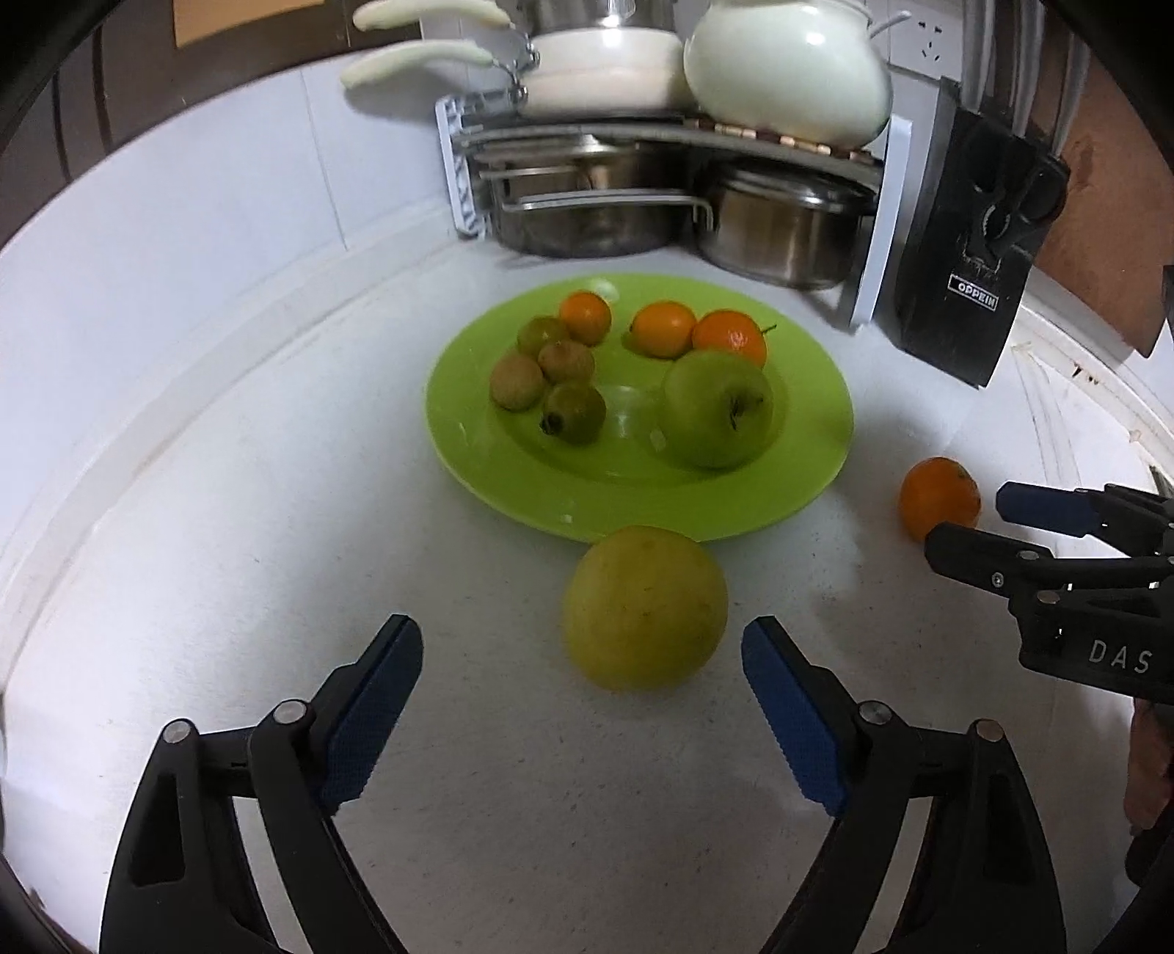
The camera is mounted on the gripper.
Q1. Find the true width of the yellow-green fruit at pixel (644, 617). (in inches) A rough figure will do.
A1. 2 inches

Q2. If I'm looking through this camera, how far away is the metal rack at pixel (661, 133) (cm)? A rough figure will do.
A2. 24 centimetres

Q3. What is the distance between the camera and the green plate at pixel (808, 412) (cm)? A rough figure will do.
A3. 20 centimetres

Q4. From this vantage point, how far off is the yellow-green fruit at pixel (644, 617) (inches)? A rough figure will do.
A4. 5 inches

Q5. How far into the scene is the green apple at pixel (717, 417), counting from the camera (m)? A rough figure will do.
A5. 0.17 metres

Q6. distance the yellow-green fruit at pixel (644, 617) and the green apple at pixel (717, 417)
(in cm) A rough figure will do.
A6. 9 centimetres

